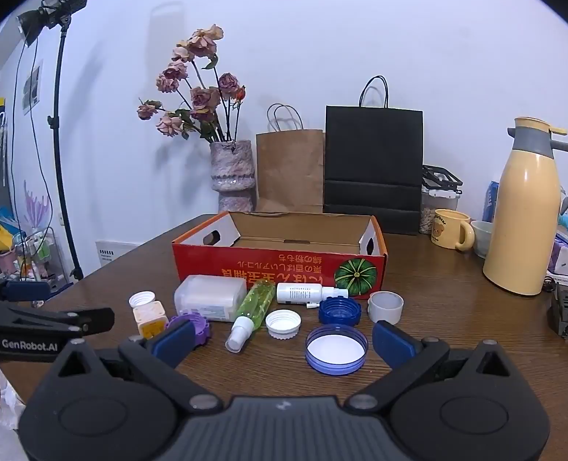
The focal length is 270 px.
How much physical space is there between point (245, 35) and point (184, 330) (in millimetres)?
943

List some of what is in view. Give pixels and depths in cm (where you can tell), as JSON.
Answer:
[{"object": "yellow mug", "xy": [448, 228], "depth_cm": 55.5}, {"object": "light stand", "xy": [57, 140]}, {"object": "translucent white case", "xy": [210, 295], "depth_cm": 32.4}, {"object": "green spray bottle", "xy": [253, 308], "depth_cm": 31.8}, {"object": "wide blue lid", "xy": [337, 348], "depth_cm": 27.3}, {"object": "white bottle", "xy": [305, 292], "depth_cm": 35.6}]

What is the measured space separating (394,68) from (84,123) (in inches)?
54.58

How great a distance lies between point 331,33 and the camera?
66.2 centimetres

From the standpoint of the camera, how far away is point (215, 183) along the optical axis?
0.779 meters

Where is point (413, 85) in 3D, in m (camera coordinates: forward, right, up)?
(0.647, 0.372, 0.433)

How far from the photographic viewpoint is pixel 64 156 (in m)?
1.133

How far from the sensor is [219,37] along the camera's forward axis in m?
0.508

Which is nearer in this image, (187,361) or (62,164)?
(187,361)

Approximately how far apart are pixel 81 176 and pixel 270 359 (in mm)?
1442

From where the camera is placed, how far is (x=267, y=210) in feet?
2.673

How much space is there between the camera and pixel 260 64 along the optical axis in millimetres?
753

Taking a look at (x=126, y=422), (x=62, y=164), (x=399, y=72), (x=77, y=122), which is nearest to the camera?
(x=126, y=422)

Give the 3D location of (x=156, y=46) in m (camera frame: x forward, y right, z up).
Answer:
(0.818, -0.506, 0.761)

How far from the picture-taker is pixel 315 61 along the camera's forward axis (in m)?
0.707

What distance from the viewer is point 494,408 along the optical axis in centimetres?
3.8

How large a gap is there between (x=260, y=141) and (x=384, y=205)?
0.412m

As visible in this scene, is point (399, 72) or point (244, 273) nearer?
point (244, 273)
